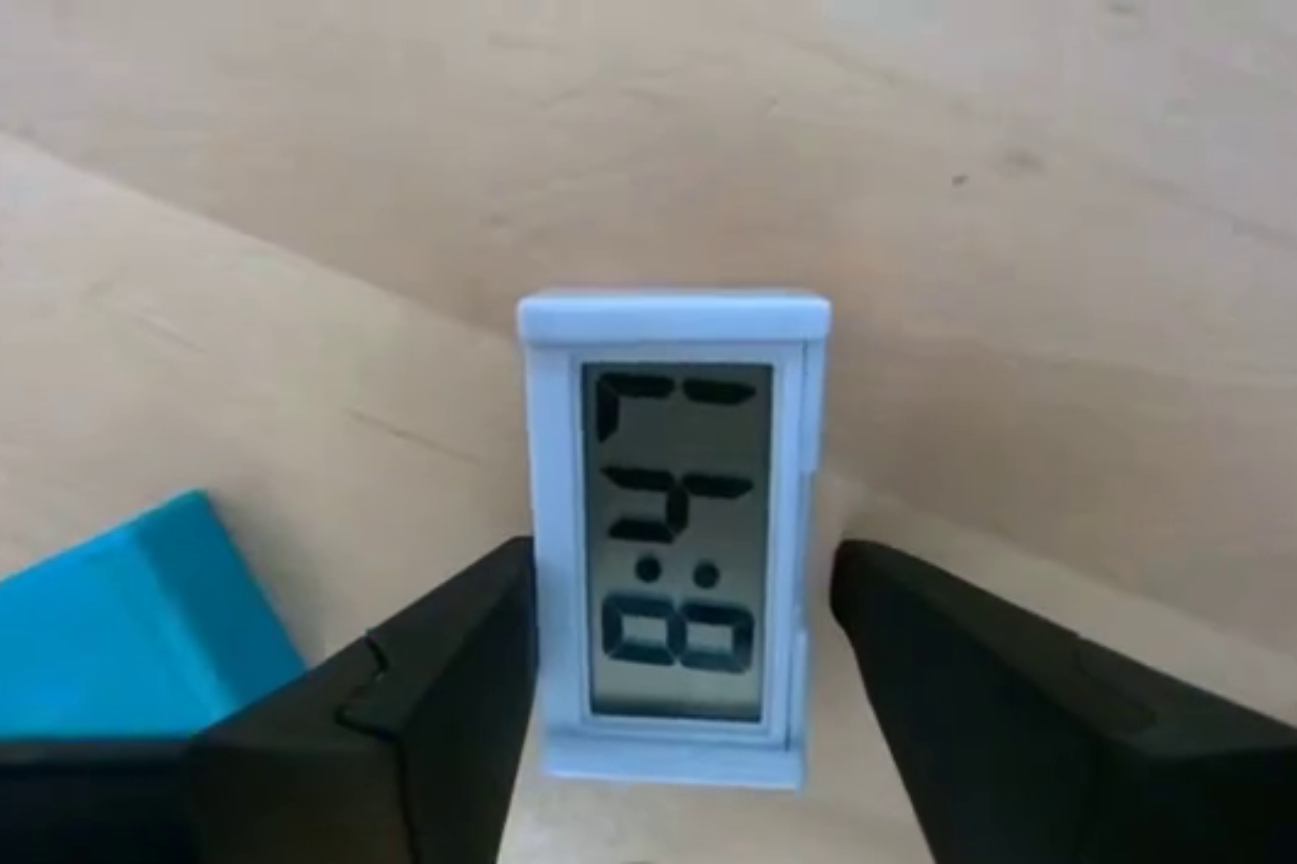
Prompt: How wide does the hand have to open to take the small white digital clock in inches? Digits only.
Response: 1.3

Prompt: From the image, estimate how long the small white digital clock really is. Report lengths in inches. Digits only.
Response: 2.4

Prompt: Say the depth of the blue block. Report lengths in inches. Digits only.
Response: 4.1

